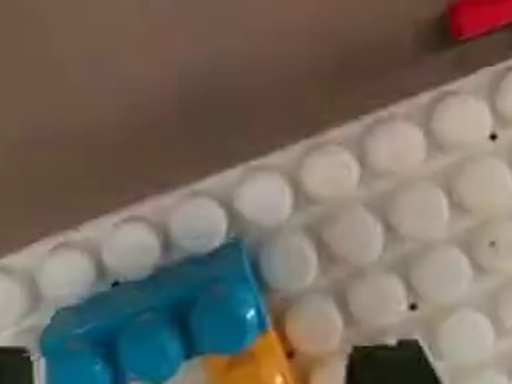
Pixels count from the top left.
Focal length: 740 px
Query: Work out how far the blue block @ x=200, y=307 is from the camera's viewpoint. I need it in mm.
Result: 294
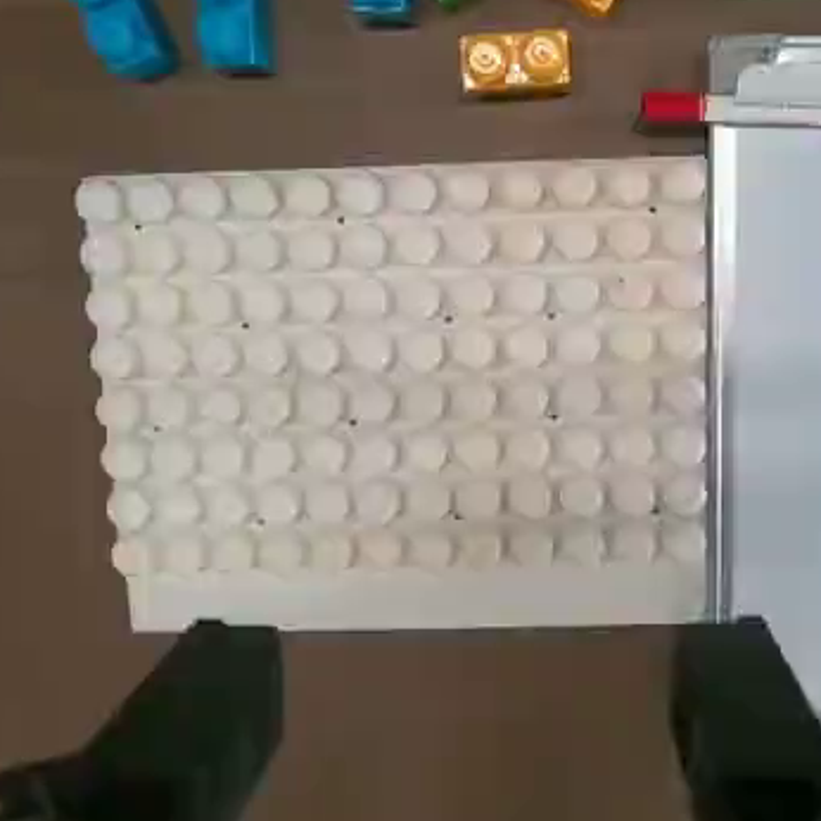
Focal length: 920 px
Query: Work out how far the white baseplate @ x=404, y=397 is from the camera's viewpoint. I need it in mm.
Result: 562
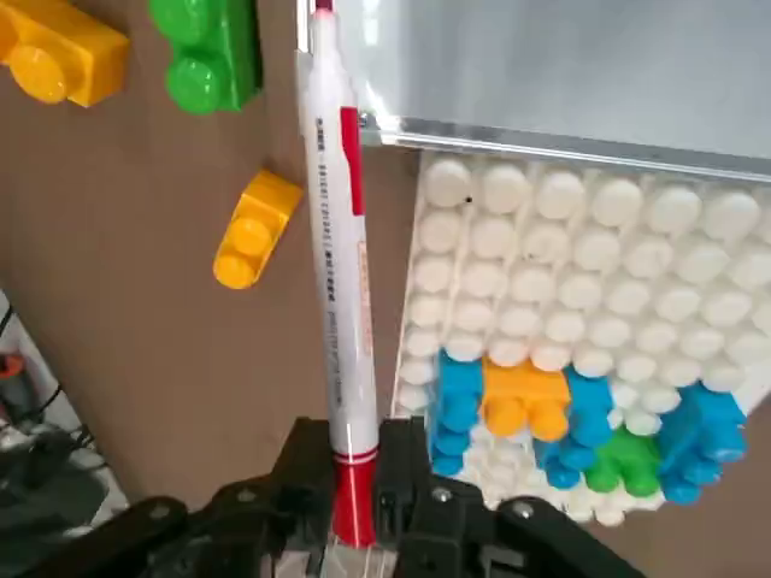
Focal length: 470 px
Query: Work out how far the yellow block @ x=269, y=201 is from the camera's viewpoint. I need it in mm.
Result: 284
